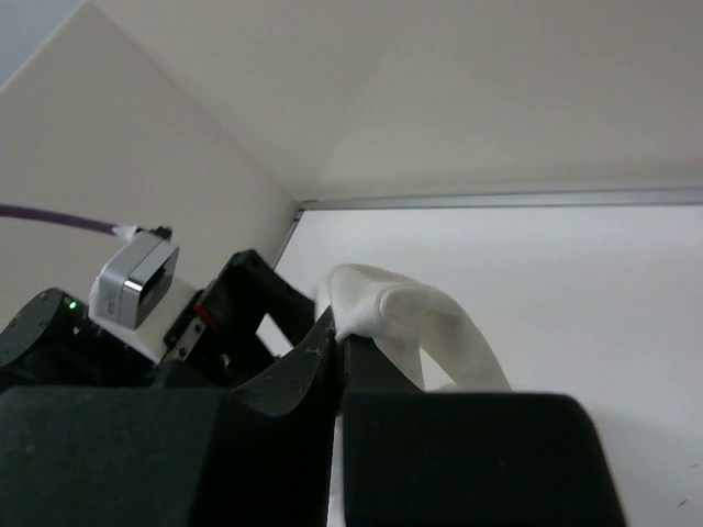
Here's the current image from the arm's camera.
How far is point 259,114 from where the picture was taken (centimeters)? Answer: roughly 79.2 cm
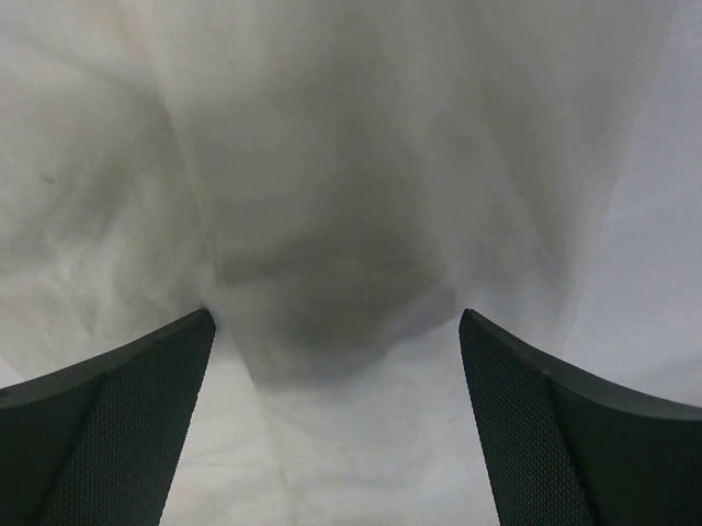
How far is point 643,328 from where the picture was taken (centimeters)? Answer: roughly 17.1 cm
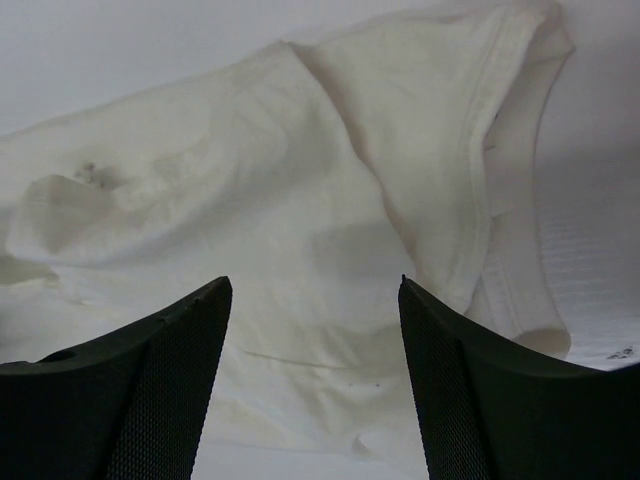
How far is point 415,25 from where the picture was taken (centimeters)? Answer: roughly 18.3 cm
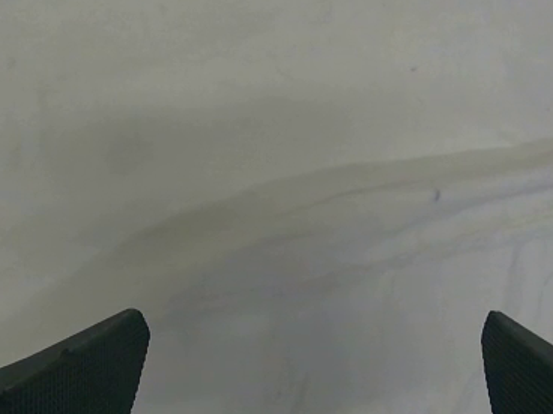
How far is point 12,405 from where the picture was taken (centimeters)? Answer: roughly 9.1 cm
